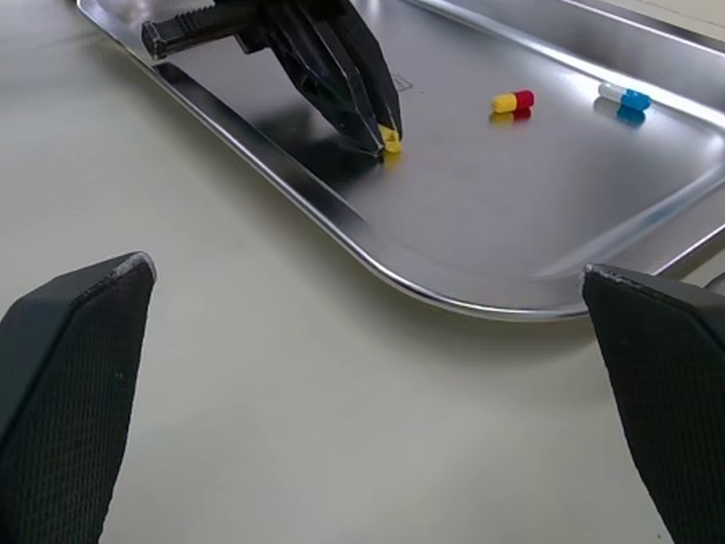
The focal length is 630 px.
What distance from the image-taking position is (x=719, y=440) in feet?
0.241

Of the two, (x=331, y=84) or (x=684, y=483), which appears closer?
(x=684, y=483)

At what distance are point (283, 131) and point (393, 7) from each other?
15.0 cm

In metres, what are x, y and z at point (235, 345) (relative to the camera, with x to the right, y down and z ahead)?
(-0.034, 0.019, 0.165)

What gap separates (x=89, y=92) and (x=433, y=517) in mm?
236

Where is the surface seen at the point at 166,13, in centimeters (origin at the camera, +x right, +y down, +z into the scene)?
(-10.9, -14.3, 33.1)

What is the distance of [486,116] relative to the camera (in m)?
0.261

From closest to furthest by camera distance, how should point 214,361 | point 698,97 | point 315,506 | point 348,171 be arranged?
point 315,506, point 214,361, point 348,171, point 698,97

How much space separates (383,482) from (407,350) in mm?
37

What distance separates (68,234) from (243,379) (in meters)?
0.088

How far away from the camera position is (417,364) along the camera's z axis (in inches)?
6.38

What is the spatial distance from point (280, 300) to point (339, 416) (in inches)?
1.67

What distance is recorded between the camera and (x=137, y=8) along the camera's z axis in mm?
324

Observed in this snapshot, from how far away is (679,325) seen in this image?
81 mm

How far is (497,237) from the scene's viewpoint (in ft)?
0.665

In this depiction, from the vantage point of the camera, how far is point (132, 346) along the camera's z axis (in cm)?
8.9

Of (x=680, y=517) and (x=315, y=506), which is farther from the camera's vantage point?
(x=315, y=506)

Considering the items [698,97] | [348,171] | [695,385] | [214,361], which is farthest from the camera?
[698,97]

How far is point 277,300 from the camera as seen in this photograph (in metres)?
0.178

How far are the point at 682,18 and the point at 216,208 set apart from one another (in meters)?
0.286

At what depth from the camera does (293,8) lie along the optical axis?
0.235 meters

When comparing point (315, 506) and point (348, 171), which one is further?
point (348, 171)

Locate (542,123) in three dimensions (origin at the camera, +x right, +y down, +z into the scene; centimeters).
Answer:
(7.3, -6.1, 25.9)
